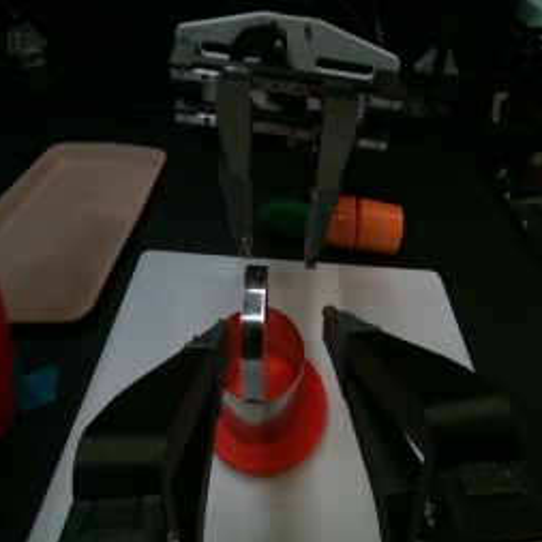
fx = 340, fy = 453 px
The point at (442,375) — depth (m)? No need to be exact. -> 0.08
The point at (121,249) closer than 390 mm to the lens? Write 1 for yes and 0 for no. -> 1
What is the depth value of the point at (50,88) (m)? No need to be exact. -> 0.51
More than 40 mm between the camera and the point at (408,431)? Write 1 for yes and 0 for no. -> 1
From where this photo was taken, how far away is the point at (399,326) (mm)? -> 252
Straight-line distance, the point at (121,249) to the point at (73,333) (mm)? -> 66
